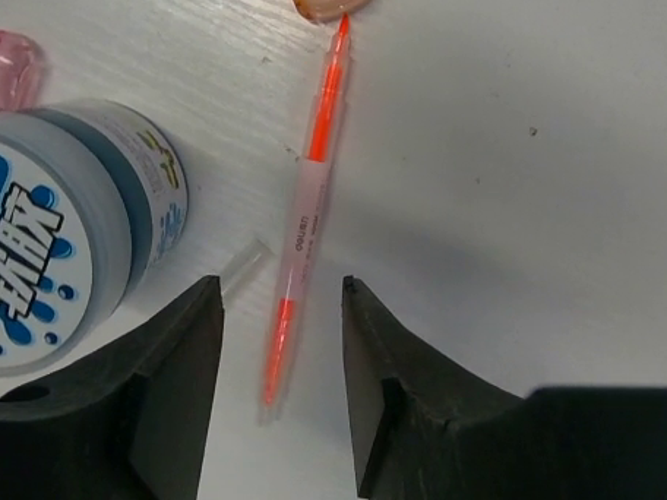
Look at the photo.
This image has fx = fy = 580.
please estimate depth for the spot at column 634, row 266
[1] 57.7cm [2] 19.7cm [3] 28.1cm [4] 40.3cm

[2] 19.7cm

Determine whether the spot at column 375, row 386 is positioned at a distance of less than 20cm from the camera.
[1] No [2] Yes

[2] Yes

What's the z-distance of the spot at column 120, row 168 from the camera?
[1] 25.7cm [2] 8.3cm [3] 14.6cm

[3] 14.6cm

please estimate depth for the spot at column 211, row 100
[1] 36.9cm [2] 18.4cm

[2] 18.4cm

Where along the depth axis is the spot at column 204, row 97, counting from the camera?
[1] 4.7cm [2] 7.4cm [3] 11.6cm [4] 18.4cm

[4] 18.4cm

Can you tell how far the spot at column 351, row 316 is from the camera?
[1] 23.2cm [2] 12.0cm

[2] 12.0cm

